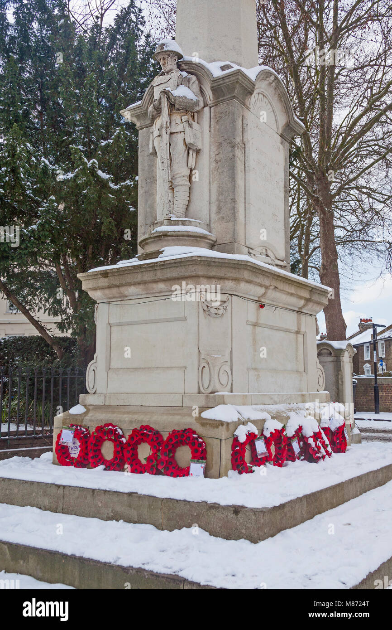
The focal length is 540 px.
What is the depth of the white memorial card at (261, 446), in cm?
527.0
